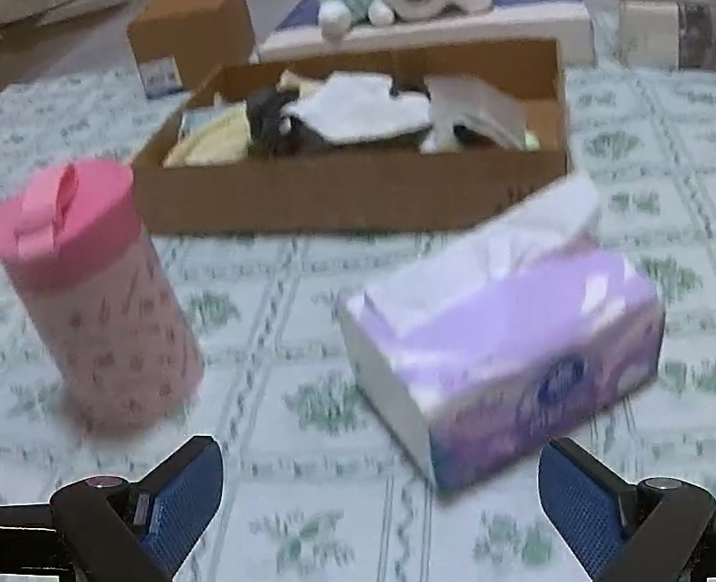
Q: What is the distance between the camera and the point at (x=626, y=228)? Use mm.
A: 439 mm
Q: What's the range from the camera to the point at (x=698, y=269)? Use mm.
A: 395 mm
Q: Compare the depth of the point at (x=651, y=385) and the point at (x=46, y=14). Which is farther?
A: the point at (x=46, y=14)
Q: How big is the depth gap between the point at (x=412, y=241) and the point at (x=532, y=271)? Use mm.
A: 162 mm
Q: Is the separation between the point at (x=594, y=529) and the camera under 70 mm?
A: nope
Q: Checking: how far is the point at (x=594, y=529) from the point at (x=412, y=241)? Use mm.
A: 382 mm
